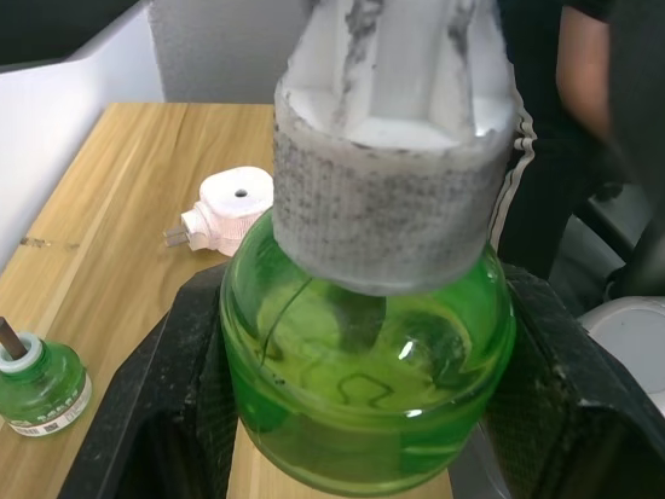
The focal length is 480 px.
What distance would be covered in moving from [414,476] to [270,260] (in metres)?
0.039

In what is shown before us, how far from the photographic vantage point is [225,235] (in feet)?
1.068

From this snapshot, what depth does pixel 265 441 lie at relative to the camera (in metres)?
0.072

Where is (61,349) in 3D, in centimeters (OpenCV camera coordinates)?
(-14.5, 5.4, 24.8)

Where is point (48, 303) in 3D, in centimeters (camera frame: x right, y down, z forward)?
(-19.0, 3.6, 31.0)

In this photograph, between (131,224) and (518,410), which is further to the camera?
(131,224)

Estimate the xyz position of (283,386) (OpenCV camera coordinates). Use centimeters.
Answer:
(-0.6, 1.8, 6.2)

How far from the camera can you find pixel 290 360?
61 mm

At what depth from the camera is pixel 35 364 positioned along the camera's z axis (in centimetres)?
22.8

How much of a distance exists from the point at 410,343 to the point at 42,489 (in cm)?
25.9

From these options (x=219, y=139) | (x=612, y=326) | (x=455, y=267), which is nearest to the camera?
(x=455, y=267)

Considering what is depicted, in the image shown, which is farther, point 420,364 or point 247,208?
point 247,208

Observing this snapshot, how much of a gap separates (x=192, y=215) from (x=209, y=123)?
0.179 m

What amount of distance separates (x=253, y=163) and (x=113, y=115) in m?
0.170

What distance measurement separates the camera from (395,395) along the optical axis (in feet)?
0.201

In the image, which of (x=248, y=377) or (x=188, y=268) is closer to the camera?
(x=248, y=377)

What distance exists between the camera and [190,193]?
39.6 cm

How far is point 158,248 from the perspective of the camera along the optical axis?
0.353 metres

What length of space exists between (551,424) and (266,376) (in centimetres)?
3.7

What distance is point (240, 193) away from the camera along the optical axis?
335 millimetres

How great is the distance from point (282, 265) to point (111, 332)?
0.277 metres

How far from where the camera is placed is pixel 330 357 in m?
0.060

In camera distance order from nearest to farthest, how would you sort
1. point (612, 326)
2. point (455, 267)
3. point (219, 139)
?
point (455, 267), point (612, 326), point (219, 139)
